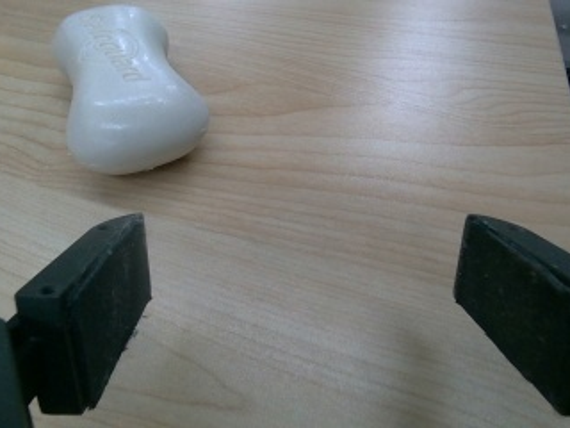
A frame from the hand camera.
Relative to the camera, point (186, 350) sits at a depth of 11 cm.
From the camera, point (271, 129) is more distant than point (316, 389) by 6 cm.
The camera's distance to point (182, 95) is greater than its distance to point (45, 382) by 8 cm.
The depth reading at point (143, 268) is 9 cm.
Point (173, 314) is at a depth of 12 cm.
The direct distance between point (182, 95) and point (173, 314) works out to 8 cm.
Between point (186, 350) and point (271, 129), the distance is 10 cm.
